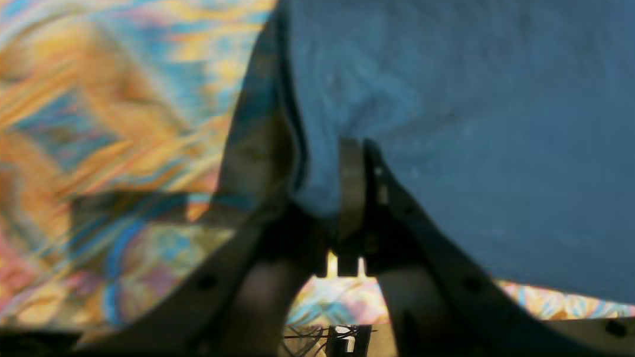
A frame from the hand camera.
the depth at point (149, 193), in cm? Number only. 15.5
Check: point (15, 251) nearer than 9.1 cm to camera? no
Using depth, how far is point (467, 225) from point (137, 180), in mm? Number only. 170
